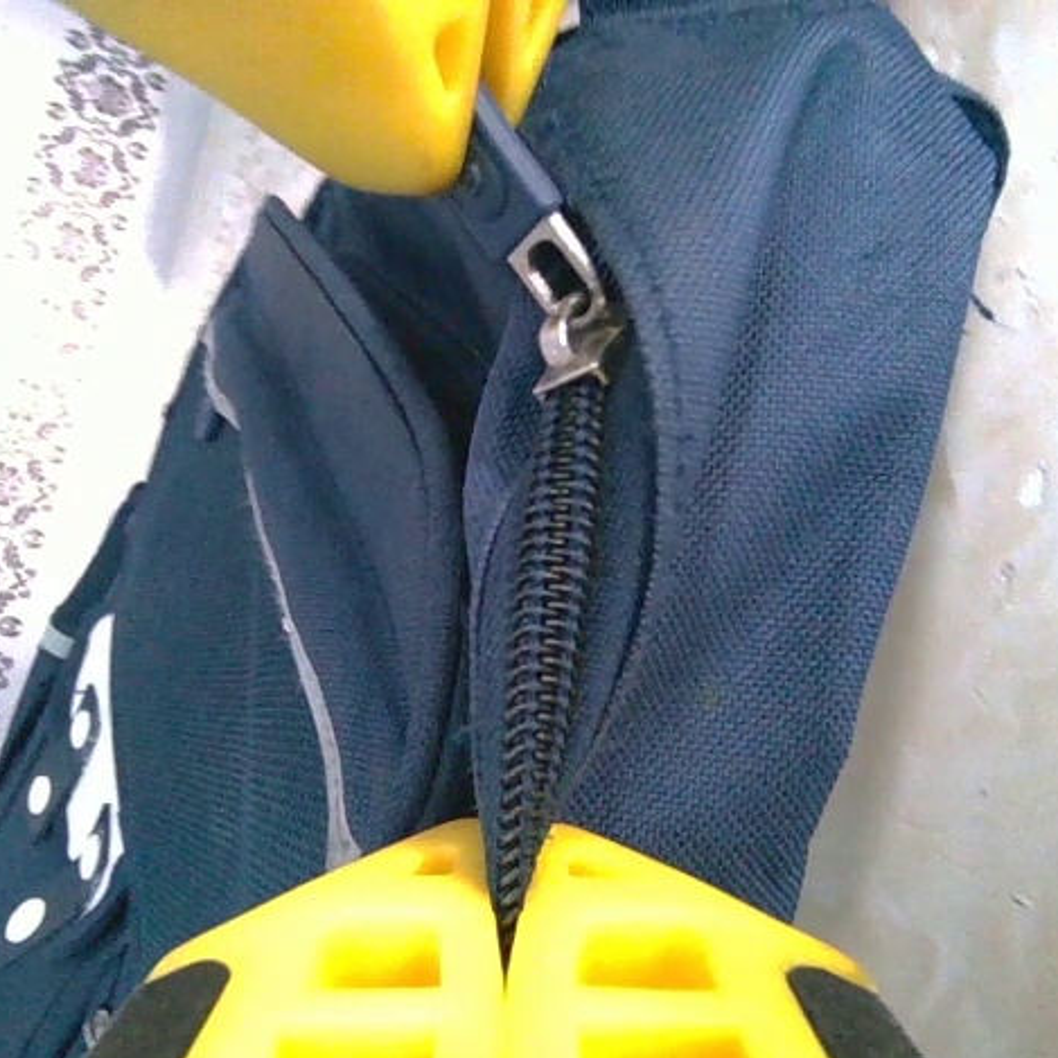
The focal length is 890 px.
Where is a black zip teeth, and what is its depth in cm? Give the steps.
Pixel: (556, 540)
Edges: (519, 913), (573, 383)
Apparent span = sqrt((573 - 519)^2 + (913 - 383)^2) = 533 px
True span: about 5.0 cm
Distance = focal length * true span / apparent span = 890 * 5.0 / 533 = 8.3 cm
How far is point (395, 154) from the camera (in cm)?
8.2
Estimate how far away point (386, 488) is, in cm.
13.7
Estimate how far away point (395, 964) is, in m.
0.07
